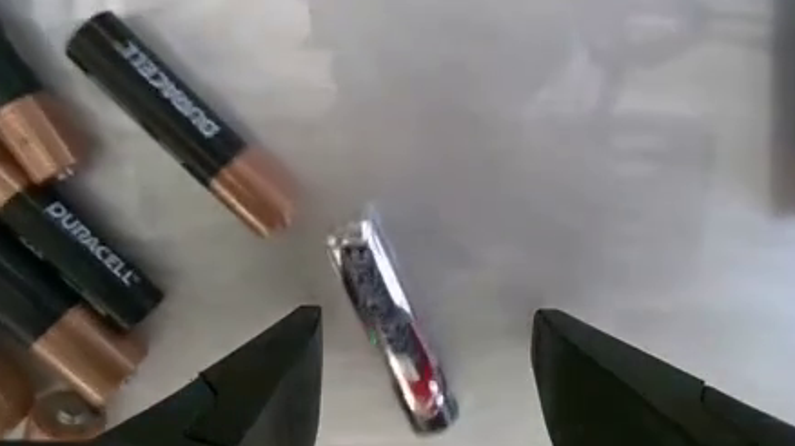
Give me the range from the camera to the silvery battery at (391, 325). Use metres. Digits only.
0.108
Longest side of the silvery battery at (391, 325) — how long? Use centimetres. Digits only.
4.4
